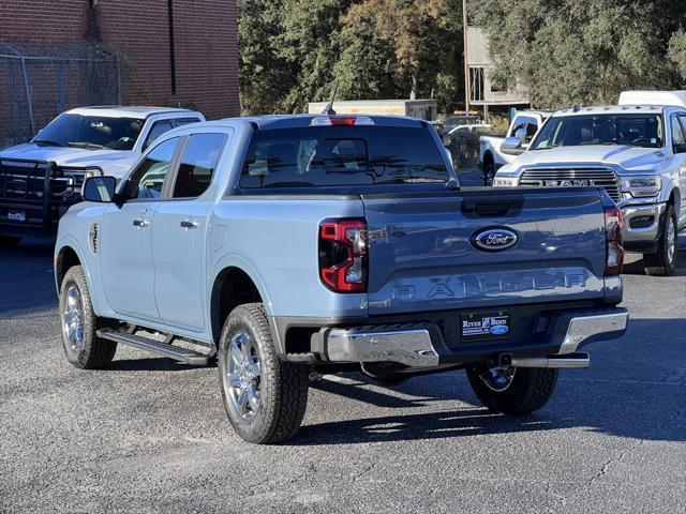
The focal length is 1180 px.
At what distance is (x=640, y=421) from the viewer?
295 inches

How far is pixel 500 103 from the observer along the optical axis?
69.7 m

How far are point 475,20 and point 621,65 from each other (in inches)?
468

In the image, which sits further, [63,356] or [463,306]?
[63,356]

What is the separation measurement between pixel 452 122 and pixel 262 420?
48.3 metres

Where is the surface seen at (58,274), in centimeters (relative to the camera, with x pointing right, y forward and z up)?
(-233, 964, -15)

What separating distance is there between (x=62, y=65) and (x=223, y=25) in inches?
311

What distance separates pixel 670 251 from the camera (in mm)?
14797

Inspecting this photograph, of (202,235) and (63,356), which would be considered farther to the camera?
(63,356)

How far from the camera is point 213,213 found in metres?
7.26

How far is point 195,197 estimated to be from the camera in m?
7.66

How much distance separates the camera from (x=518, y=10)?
157ft

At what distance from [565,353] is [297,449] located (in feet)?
5.40

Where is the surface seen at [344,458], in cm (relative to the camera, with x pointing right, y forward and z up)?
(1, 665, -114)

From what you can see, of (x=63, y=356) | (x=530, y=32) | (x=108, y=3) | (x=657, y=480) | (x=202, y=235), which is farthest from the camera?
(x=530, y=32)

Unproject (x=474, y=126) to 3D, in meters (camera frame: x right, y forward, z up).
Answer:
(5.31, 47.53, 5.27)

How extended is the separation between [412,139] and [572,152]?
7.09 metres

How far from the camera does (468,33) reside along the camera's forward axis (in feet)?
213

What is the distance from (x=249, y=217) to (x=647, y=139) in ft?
32.3

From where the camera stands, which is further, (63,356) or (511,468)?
(63,356)

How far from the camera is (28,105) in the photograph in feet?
82.3

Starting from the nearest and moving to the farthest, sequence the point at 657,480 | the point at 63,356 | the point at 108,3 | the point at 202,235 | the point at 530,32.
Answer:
the point at 657,480, the point at 202,235, the point at 63,356, the point at 108,3, the point at 530,32

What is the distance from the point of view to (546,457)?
6.65 metres
